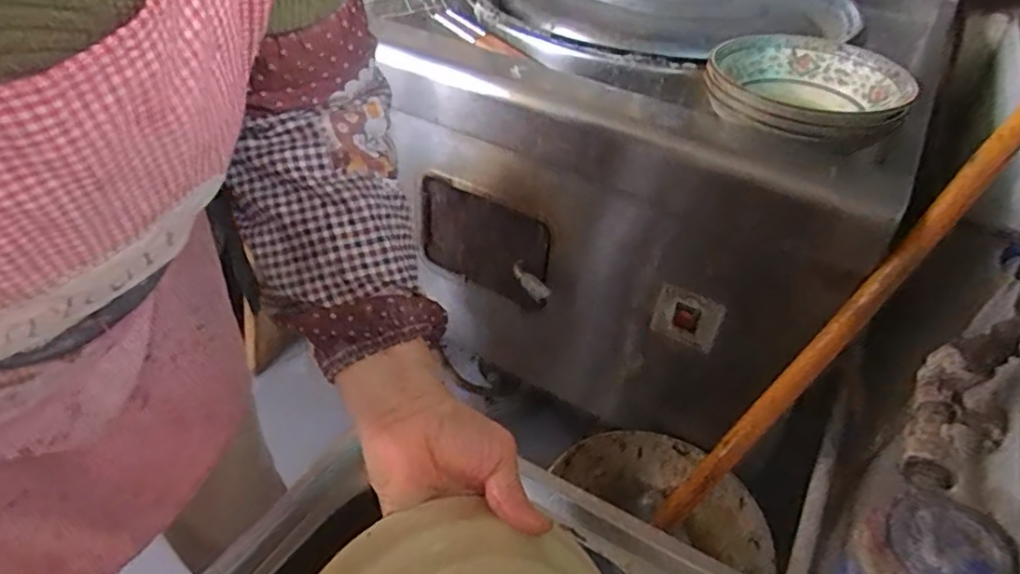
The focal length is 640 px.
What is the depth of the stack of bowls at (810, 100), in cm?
78.3
